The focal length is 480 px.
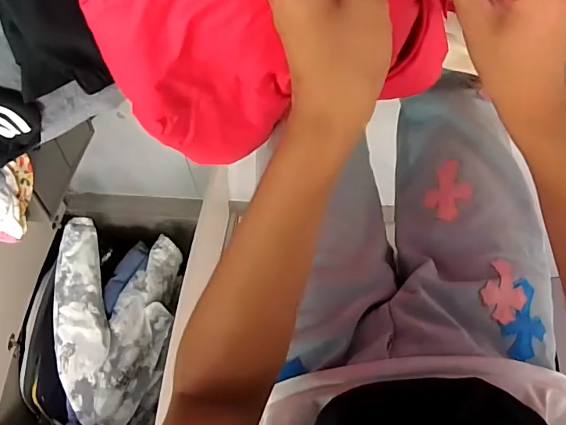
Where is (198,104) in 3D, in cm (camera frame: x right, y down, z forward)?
(-7.5, -9.3, 41.2)

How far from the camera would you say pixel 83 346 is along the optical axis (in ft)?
4.785

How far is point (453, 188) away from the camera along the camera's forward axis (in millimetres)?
571

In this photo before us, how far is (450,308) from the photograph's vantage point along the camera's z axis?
46.6 cm

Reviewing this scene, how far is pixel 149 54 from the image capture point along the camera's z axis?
1.039 feet

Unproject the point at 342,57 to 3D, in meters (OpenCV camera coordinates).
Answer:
(0.029, -0.078, 0.232)

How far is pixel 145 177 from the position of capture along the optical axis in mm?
1827

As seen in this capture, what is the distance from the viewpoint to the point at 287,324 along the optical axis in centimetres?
33.3

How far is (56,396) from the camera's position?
147.1 cm

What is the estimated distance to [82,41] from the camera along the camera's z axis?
359 millimetres

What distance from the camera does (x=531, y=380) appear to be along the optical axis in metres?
0.399

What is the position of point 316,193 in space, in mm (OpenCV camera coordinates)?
(19, -11, 271)
